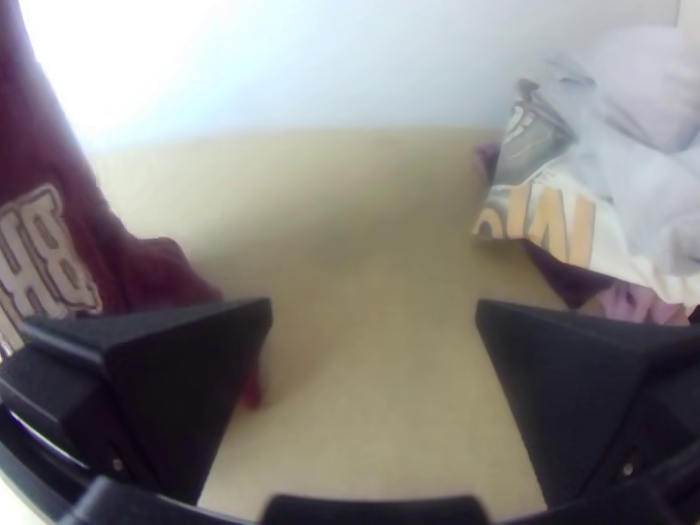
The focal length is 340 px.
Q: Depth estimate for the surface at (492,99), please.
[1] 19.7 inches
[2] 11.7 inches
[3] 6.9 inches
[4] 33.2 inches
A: [1] 19.7 inches
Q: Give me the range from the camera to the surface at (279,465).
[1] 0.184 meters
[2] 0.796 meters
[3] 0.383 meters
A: [1] 0.184 meters
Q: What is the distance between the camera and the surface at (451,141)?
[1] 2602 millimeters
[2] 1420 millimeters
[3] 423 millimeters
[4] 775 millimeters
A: [3] 423 millimeters
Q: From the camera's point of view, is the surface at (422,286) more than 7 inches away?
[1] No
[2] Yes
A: [2] Yes
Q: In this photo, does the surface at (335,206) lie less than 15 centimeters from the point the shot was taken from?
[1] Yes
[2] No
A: [2] No
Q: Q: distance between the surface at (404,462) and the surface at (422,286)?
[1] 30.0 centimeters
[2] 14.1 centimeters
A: [2] 14.1 centimeters
